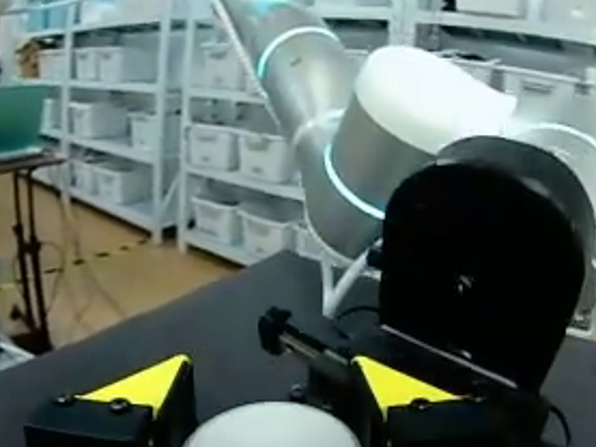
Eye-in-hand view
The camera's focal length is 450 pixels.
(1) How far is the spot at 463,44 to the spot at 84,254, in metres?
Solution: Somewhere around 2.191 metres.
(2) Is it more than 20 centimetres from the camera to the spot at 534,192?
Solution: No
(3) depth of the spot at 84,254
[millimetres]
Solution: Its depth is about 2301 millimetres.
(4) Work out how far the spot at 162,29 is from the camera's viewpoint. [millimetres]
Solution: Somewhere near 2354 millimetres.
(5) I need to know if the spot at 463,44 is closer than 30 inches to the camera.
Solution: No
